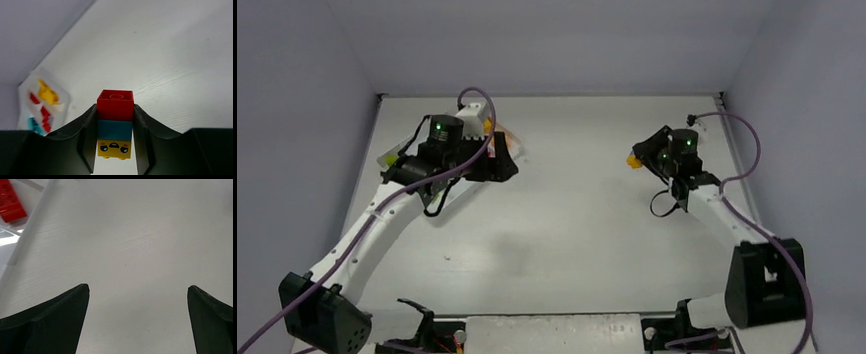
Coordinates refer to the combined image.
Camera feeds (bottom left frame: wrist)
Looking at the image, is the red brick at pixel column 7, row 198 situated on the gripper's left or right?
left
